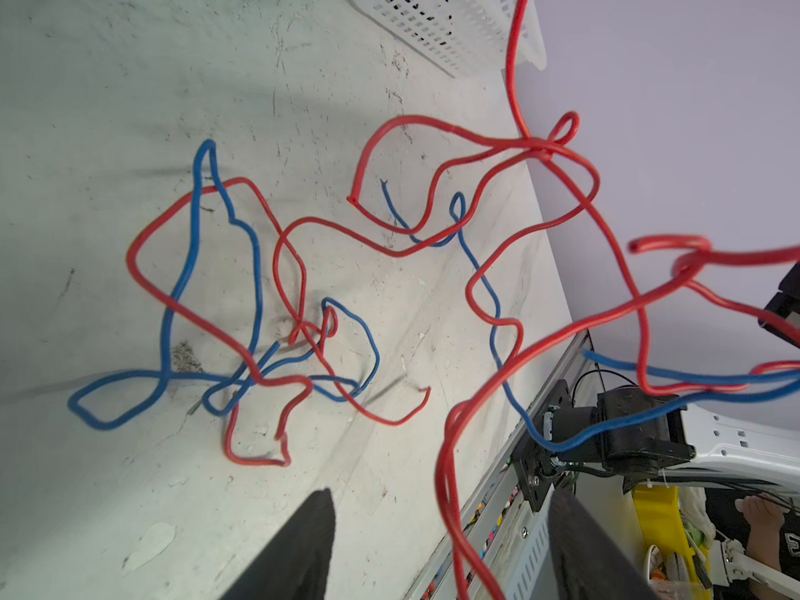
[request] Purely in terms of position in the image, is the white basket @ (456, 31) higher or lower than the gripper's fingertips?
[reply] Higher
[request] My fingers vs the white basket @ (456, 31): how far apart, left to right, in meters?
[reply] Right: 0.016 meters
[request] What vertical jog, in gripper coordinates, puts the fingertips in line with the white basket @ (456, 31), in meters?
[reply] Up: 0.162 meters
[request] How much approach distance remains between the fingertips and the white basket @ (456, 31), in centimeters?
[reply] 37.3 centimeters
